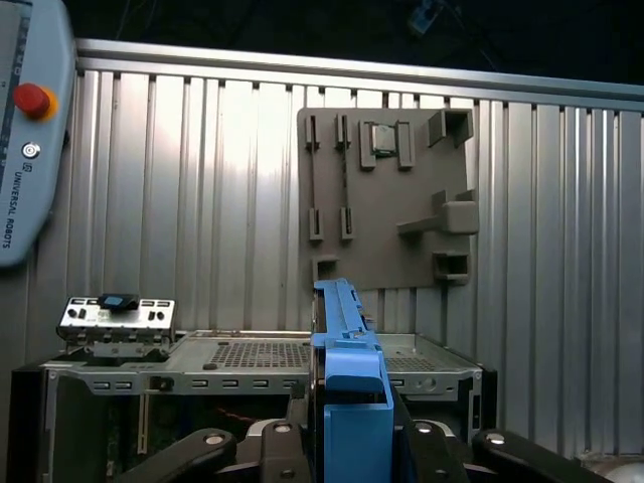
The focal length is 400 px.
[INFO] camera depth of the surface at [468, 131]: 45.7 centimeters.
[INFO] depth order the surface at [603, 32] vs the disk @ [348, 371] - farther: The surface at [603, 32].
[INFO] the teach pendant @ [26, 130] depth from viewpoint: 41.1 centimeters.
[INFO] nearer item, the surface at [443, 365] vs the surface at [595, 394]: The surface at [443, 365].
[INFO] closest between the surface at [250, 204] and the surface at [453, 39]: The surface at [250, 204].
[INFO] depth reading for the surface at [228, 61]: 47.1 centimeters.
